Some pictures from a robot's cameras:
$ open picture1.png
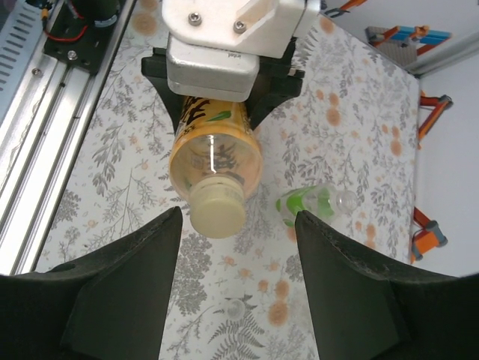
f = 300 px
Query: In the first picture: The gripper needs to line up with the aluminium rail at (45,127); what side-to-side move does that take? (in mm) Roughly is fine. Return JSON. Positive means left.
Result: {"left_mm": 262}
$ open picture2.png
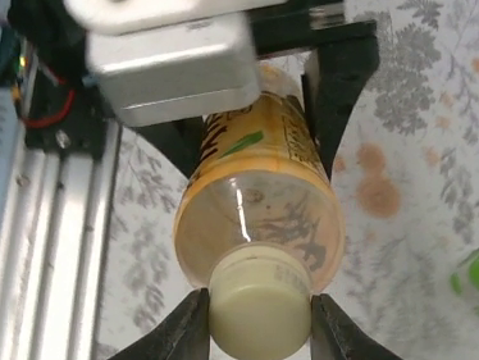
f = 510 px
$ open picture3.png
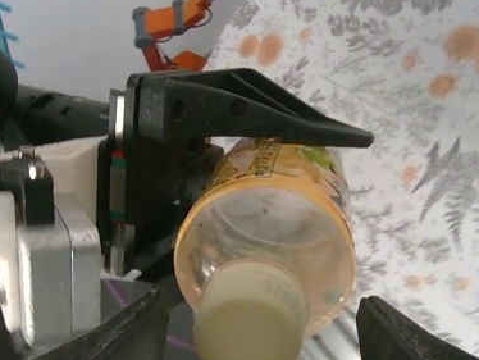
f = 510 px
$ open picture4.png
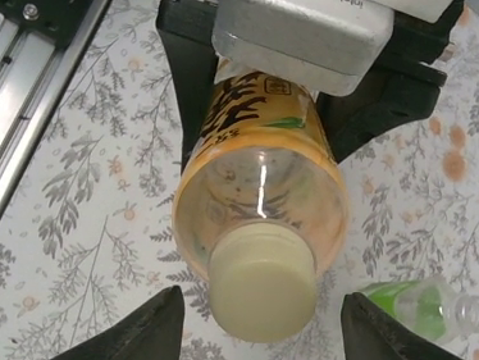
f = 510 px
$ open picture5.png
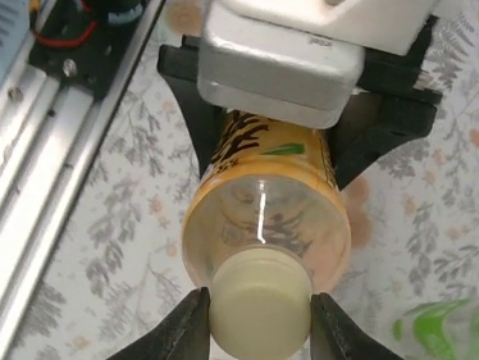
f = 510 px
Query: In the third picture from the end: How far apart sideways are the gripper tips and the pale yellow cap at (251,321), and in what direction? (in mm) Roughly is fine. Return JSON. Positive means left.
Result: {"left_mm": 2}
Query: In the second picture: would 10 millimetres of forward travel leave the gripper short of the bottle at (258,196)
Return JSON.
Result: {"result": true}
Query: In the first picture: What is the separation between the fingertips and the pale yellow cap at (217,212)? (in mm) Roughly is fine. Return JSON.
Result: {"result_mm": 15}
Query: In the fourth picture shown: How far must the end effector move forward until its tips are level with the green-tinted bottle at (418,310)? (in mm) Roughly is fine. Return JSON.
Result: {"result_mm": 146}
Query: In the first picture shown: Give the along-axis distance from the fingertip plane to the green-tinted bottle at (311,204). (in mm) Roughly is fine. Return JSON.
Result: {"result_mm": 171}
